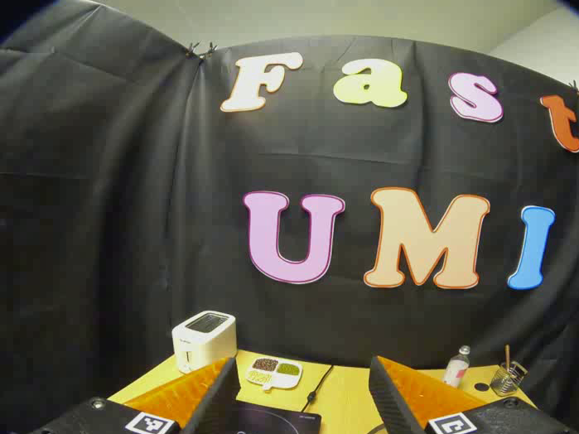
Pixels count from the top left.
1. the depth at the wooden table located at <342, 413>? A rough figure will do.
The depth of the wooden table located at <342, 413> is 45 centimetres.
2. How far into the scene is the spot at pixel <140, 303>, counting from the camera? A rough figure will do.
The spot at pixel <140, 303> is at a depth of 77 centimetres.
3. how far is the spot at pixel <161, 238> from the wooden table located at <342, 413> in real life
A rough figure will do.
Taking depth into account, the wooden table located at <342, 413> and the spot at pixel <161, 238> are 83 centimetres apart.
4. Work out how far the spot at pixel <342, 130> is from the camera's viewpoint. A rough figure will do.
From the lens, the spot at pixel <342, 130> is about 72 centimetres away.
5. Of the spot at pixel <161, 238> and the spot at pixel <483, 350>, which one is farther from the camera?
Comparing the spot at pixel <161, 238> and the spot at pixel <483, 350>, the more distant object is the spot at pixel <161, 238>.
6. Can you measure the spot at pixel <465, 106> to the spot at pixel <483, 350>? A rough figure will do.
The segment joining the spot at pixel <465, 106> and the spot at pixel <483, 350> has a length of 87 centimetres.
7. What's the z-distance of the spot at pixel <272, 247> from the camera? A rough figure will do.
The depth of the spot at pixel <272, 247> is 77 centimetres.
